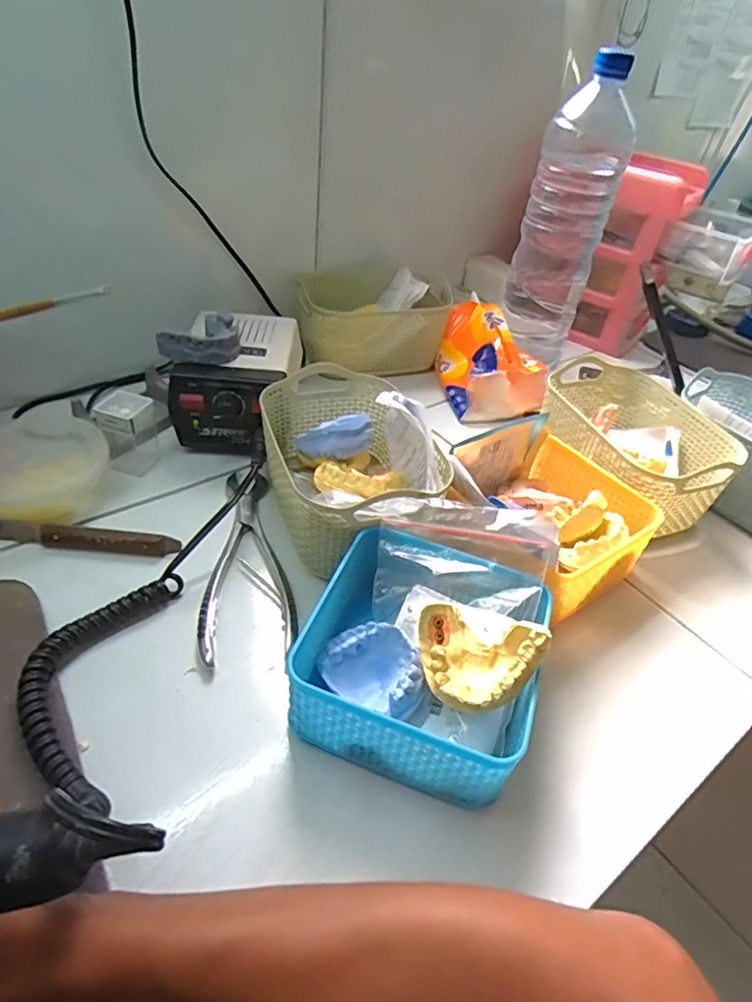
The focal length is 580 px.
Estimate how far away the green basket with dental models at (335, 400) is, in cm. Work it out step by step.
Endpoints: (272, 383), (375, 522)
Actual size ~ 13.7 cm
Size in the image = sqrt((375 - 272)**2 + (522 - 383)**2) = 173 px
Depth = focal length * actual size / size in the image = 580 * 13.7 / 173 = 45.9 cm
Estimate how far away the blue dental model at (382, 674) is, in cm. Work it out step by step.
Endpoints: (318, 660), (432, 703)
Actual size ~ 7.3 cm
Size in the image = sqrt((432 - 318)**2 + (703 - 660)**2) = 122 px
Depth = focal length * actual size / size in the image = 580 * 7.3 / 122 = 34.7 cm
